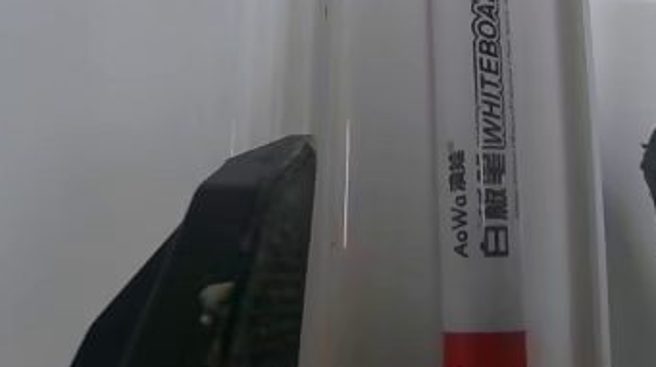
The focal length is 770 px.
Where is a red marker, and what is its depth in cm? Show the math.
Location: (472, 60)
Edge pixels: (438, 176), (517, 172)
Span in pixels = √((517 - 438)² + (176 - 172)²) = 79 px
True span ≈ 1.3 cm
Distance = focal length · true span / span in pixels = 770 · 1.3 / 79 = 12.7 cm
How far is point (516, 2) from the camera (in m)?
0.146
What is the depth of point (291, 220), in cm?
9.6
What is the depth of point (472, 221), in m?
0.125
